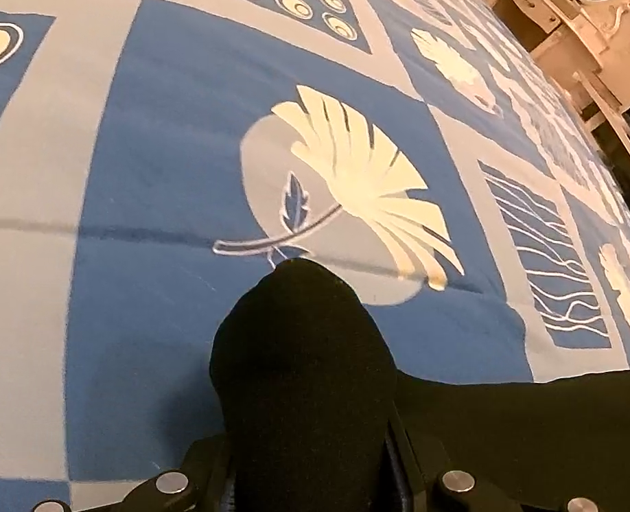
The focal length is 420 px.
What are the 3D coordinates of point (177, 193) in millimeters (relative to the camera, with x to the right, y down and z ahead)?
(-47, -22, 138)

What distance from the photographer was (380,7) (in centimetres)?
39.3

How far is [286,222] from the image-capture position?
0.518 feet

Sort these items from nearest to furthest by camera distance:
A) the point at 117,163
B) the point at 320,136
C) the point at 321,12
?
the point at 117,163, the point at 320,136, the point at 321,12

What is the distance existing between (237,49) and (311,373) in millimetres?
185

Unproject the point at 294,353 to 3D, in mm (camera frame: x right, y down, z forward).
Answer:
(-4, 21, 87)

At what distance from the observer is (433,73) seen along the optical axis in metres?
0.36

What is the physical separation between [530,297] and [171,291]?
0.22 meters

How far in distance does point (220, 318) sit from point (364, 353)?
5.2cm

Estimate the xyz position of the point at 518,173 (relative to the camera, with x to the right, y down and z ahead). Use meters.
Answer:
(0.188, -0.080, 0.349)

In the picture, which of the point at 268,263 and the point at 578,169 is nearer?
the point at 268,263

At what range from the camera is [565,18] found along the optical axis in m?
1.57

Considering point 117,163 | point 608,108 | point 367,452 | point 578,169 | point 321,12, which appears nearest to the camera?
point 367,452

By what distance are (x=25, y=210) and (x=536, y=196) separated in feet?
1.26

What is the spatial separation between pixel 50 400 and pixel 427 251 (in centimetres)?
17.3

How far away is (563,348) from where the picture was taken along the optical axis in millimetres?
243

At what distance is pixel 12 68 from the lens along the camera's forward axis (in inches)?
4.79

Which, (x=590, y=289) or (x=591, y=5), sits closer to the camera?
(x=590, y=289)

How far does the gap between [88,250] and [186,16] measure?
158 millimetres

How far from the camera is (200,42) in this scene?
19.0 centimetres

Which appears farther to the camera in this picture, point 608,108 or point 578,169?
point 608,108

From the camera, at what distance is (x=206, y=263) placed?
0.13m

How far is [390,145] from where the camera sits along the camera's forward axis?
0.23 m
